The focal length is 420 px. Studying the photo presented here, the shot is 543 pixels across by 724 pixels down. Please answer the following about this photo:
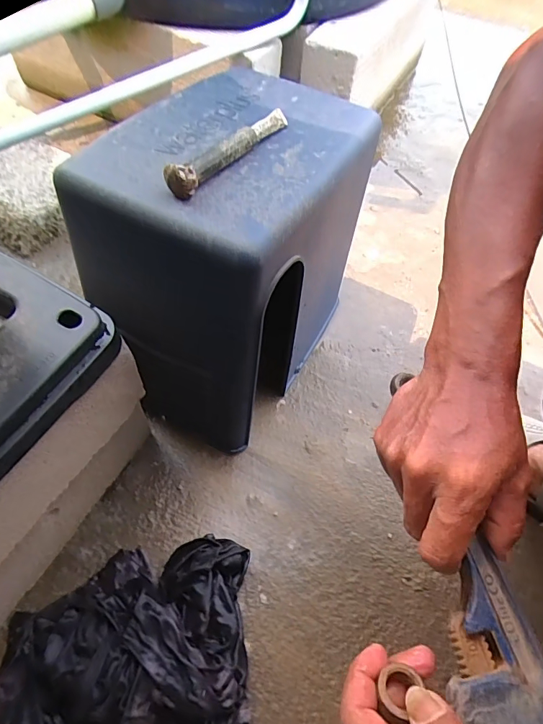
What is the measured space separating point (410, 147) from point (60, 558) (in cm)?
96.8

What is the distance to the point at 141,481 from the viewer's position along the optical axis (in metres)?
0.463

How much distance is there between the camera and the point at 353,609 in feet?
1.340

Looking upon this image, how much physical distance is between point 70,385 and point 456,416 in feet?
0.807

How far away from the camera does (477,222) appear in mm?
267

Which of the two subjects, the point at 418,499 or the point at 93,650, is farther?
the point at 93,650

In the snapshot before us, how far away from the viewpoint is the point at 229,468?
47.9cm

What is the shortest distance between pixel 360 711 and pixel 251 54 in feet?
2.709

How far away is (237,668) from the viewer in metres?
0.360

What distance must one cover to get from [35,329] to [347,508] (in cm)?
35.5

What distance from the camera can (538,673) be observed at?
21.9 cm

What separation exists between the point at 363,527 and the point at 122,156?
42.3cm

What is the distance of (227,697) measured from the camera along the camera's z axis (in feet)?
1.123

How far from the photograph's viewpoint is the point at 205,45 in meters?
0.680

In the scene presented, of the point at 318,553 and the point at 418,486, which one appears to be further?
the point at 318,553

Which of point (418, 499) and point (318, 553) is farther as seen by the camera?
point (318, 553)

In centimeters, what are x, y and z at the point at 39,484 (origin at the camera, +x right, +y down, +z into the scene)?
(-17.4, 9.2, 31.5)

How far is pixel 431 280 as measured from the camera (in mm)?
673

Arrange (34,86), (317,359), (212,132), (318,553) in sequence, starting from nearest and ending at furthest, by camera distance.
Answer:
(212,132), (318,553), (317,359), (34,86)

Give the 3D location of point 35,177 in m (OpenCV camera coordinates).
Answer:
(-0.390, -0.306, 0.694)

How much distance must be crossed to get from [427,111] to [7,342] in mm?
1070

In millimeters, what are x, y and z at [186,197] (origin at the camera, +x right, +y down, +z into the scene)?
(-61, -118, 300)

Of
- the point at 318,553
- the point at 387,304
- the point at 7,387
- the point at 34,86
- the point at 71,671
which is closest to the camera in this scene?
the point at 7,387
